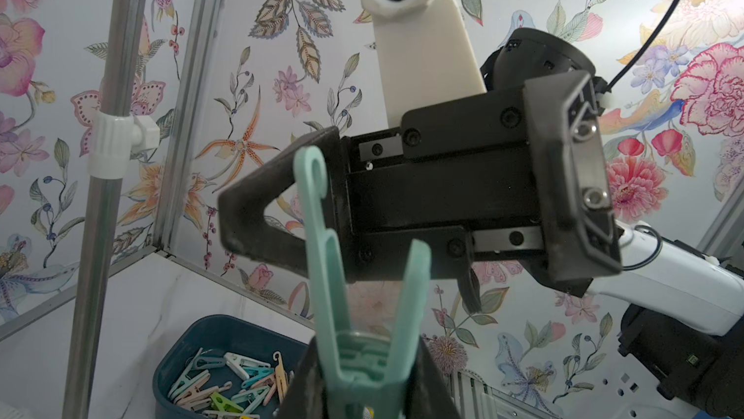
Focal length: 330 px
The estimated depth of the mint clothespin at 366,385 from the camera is 6.7 cm.
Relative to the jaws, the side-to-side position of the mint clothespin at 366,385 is 0.1 cm left.
